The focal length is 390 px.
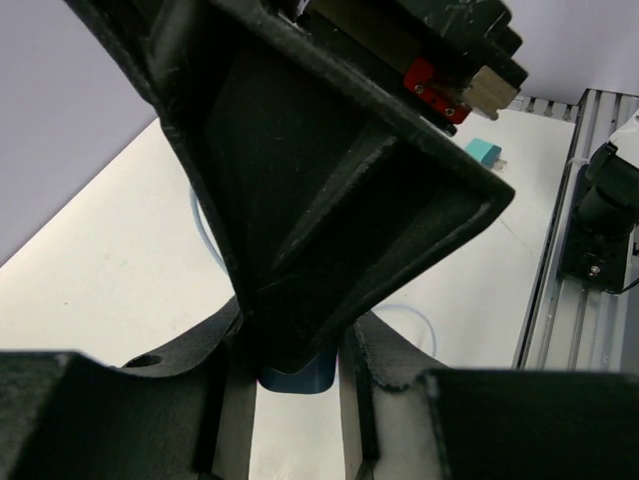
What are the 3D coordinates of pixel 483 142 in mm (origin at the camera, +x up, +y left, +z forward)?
(151, -250, 586)

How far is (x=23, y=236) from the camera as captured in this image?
60.0 cm

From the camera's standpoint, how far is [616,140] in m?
0.40

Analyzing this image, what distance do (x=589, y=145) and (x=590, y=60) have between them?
0.494 feet

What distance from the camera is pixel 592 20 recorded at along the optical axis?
1.902 feet

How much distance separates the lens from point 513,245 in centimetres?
51.4

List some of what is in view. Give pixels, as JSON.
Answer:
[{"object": "blue block", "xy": [296, 378]}]

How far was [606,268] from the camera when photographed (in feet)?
1.53

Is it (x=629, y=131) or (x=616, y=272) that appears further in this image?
(x=616, y=272)

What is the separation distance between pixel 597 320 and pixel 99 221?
2.299 feet

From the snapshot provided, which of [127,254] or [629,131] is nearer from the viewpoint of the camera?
[629,131]

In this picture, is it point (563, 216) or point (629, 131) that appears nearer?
point (629, 131)

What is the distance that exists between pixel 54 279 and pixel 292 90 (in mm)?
622

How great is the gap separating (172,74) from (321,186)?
0.111 ft

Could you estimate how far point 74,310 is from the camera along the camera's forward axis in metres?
0.53

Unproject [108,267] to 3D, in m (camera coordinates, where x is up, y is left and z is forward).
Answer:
(-0.036, 0.304, 0.563)

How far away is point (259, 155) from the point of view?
3.13 inches

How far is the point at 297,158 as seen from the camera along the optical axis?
0.08 metres
